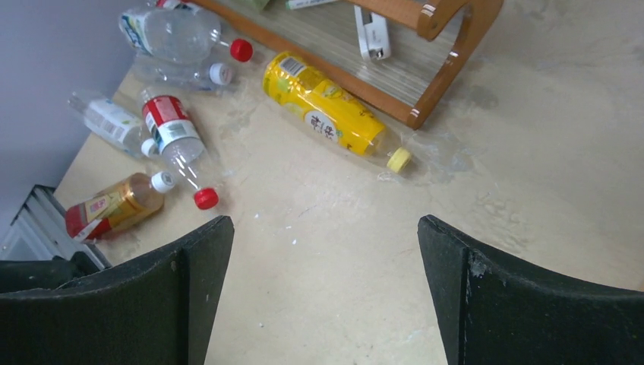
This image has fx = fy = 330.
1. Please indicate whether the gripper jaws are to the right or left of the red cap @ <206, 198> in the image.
right
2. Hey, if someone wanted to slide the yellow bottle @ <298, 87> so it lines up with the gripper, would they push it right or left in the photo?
right
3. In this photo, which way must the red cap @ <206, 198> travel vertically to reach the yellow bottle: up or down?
up
